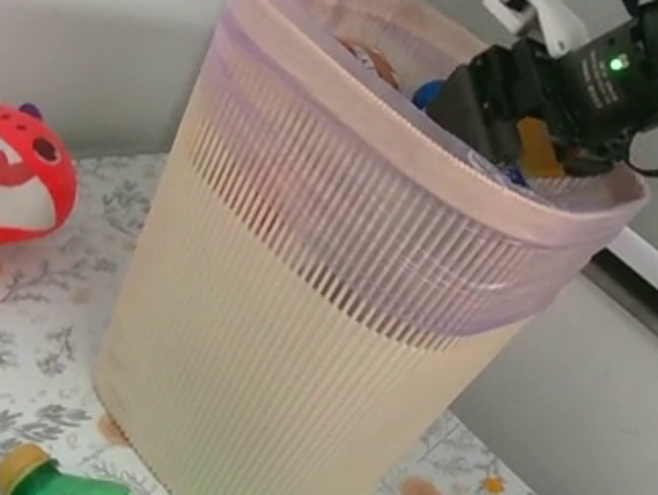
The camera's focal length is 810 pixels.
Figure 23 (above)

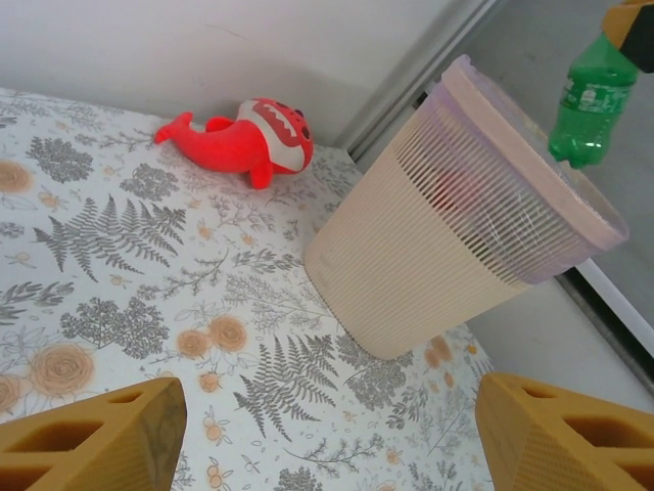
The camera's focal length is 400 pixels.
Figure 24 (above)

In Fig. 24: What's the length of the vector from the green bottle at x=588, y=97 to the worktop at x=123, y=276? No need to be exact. I get 0.49 metres.
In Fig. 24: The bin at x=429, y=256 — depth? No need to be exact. About 0.42 metres from the camera.
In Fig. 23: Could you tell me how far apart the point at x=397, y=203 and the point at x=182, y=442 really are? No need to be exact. I'd say 0.22 metres.
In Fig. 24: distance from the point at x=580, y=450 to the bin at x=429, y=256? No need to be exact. Just about 0.37 metres.
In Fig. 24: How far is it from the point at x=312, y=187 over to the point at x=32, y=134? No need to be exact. I'd say 0.40 metres.
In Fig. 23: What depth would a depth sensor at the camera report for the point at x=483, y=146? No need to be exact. Estimated at 0.45 metres.
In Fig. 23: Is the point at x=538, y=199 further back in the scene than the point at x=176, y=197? No
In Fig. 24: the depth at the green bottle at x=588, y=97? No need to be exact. I'd say 0.40 metres.
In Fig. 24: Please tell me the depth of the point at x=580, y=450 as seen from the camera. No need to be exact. Depth: 0.06 metres.
